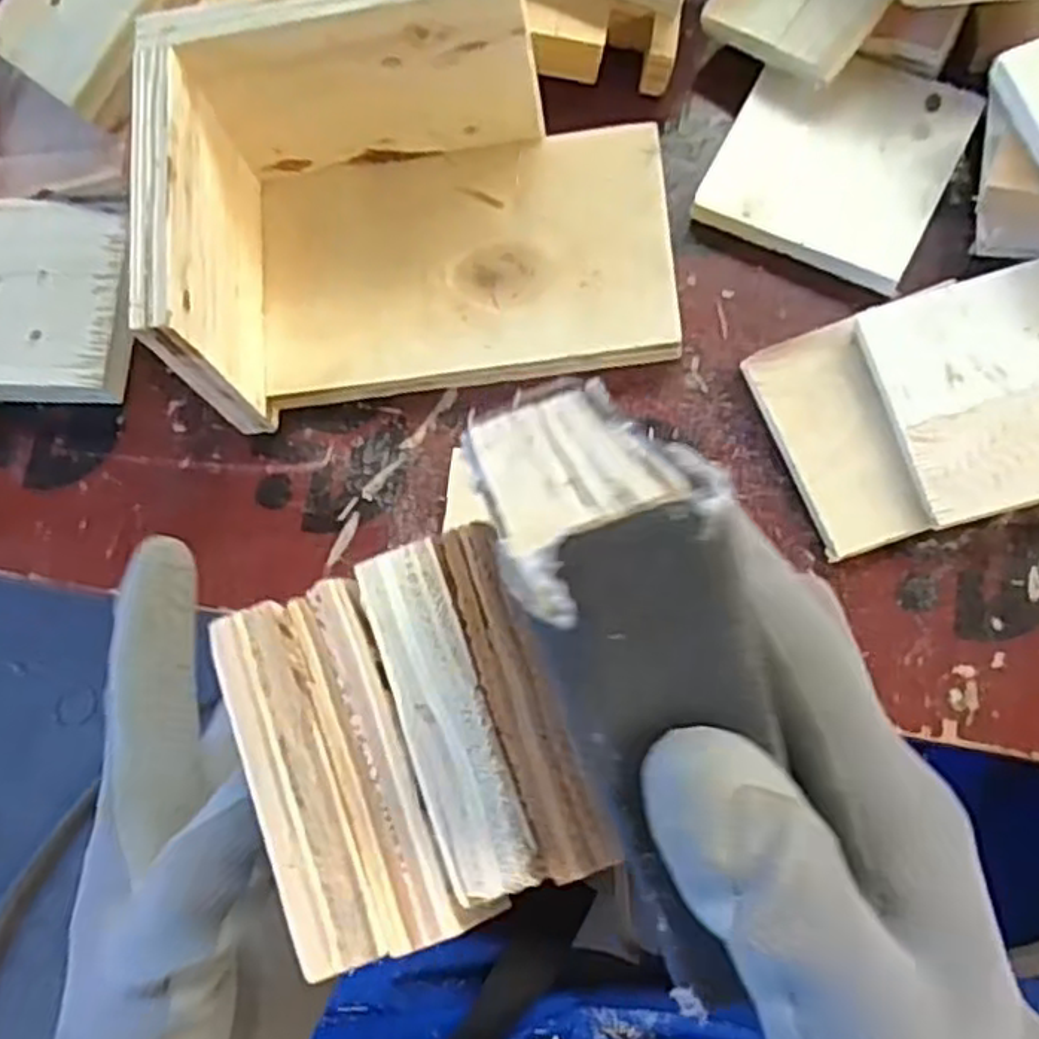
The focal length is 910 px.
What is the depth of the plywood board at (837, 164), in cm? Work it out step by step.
Opposite edges: (735, 117), (941, 201)
Actual size ≈ 9.3 cm
Size in pixels = √((941 − 735)² + (201 − 117)²) = 222 px
Depth = focal length × actual size ÷ size in pixels = 910 × 9.3 ÷ 222 = 38.1 cm
